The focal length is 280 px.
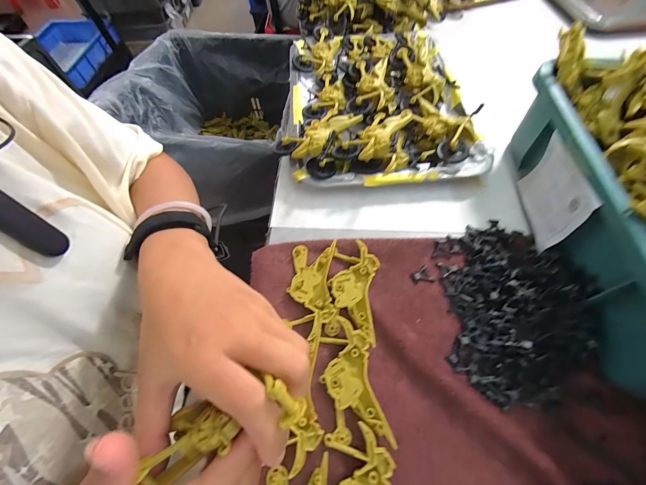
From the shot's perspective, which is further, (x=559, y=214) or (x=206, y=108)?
(x=206, y=108)

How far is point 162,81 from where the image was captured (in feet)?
2.468

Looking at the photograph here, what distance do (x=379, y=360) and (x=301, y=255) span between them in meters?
0.133

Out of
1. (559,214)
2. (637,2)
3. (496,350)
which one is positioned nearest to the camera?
(496,350)

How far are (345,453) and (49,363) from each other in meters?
0.220

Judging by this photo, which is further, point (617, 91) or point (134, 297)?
point (617, 91)

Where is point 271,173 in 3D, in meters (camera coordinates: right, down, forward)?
(-0.122, -0.164, 0.666)

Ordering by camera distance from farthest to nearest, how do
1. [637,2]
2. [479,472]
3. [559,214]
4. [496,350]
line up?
1. [637,2]
2. [559,214]
3. [496,350]
4. [479,472]

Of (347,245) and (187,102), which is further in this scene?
(187,102)

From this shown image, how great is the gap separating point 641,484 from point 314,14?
0.735 meters

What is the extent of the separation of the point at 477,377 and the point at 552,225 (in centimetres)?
17.5

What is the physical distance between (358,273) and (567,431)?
0.213 m

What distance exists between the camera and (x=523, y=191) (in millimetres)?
346

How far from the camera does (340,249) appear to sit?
1.045 feet

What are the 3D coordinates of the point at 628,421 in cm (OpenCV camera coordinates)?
(24.8, 14.5, 22.8)

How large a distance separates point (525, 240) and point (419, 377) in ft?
0.660

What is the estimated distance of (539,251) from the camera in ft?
0.990

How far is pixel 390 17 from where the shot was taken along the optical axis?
0.533 metres

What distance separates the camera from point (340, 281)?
11.52 inches

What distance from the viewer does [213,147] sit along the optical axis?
569mm

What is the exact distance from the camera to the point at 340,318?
0.270m

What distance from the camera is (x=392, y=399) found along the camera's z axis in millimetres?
246

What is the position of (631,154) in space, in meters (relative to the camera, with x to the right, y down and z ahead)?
(0.264, -0.075, 0.241)
